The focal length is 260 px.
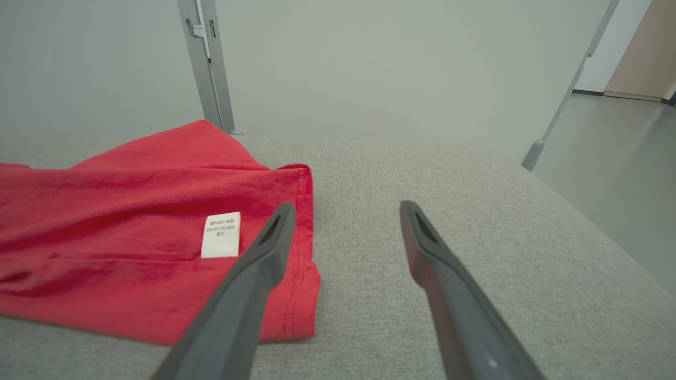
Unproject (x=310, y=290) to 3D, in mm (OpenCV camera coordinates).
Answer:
(-16, 64, 166)

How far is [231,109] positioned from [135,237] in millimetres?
584

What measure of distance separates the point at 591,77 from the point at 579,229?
4.034 m

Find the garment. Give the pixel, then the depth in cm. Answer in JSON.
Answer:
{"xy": [131, 222], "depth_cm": 18.8}

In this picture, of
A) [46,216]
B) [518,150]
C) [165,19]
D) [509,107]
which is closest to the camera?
[46,216]

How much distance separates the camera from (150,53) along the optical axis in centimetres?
59.9

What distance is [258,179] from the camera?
0.718 ft

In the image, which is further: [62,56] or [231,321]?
[62,56]

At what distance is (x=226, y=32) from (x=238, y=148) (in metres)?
0.467

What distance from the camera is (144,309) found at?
0.156 metres

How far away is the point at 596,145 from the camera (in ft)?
6.157

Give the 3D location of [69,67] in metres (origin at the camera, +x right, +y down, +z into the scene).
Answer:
(-0.646, -0.298, 0.596)

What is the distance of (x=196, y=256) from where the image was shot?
182mm

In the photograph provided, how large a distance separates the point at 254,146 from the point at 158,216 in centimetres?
19.3

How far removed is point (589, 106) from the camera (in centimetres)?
279.6

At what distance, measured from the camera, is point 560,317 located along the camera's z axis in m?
0.188

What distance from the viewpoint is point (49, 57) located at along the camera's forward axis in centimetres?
57.8

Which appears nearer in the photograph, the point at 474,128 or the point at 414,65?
the point at 414,65
